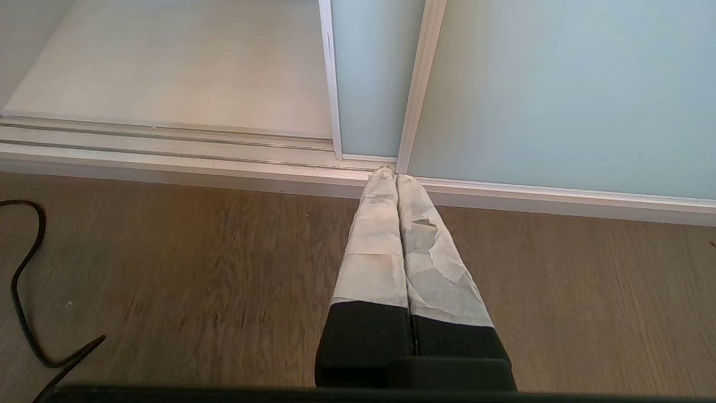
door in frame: YES
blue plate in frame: NO
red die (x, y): not found
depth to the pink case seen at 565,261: no pink case in this image
